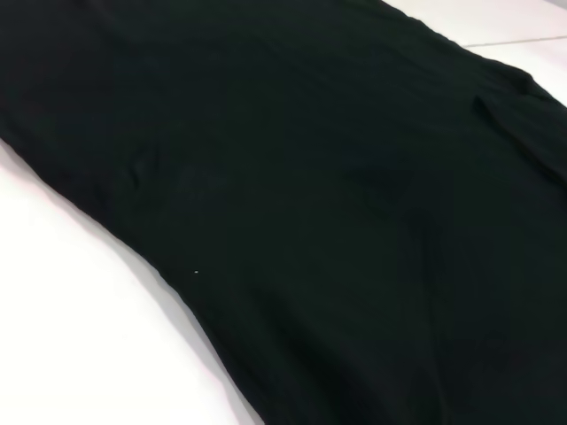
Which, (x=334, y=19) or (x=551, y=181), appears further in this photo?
(x=334, y=19)

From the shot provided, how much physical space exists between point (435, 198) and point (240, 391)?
20.6 centimetres

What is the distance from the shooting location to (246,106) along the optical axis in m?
0.428

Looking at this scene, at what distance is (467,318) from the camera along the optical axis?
0.288 meters

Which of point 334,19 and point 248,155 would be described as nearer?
point 248,155

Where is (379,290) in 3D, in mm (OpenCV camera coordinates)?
(55, 40, 290)

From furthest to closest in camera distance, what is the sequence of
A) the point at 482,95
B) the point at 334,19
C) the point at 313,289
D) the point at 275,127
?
1. the point at 334,19
2. the point at 482,95
3. the point at 275,127
4. the point at 313,289

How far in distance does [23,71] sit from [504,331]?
1.200 feet

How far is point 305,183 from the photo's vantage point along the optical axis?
0.359m

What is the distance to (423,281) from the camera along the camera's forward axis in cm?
30.4

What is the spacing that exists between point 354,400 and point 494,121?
344mm

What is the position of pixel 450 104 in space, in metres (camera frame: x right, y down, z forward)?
(0.161, -0.104, 0.506)

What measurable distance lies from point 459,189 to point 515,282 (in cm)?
9.0

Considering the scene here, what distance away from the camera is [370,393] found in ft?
0.782

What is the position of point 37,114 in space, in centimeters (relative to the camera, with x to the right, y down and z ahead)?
(-15.8, -6.7, 35.9)

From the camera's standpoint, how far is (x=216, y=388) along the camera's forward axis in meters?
0.233

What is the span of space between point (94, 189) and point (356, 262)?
0.513ft

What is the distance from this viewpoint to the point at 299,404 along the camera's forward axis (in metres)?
0.232

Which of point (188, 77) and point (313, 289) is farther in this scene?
point (188, 77)

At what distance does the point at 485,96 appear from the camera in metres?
0.533

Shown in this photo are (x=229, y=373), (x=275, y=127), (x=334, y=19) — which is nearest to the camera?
(x=229, y=373)

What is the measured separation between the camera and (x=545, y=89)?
0.567 metres

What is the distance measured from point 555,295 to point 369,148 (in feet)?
0.540
